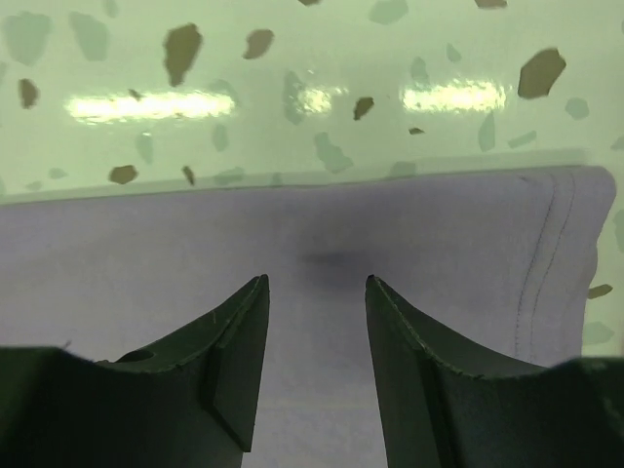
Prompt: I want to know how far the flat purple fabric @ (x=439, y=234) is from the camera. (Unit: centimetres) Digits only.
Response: 16.6

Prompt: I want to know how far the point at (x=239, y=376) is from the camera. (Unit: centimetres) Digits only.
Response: 9.7

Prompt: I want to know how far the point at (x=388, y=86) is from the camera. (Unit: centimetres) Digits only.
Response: 15.0

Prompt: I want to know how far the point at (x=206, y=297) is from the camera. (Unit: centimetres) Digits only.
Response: 18.8

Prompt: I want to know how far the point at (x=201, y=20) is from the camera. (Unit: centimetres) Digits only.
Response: 15.0

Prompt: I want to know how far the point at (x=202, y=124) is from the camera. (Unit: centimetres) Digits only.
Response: 16.2

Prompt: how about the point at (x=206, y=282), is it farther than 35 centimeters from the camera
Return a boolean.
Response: false

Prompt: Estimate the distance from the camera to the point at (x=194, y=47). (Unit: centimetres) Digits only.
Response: 15.3

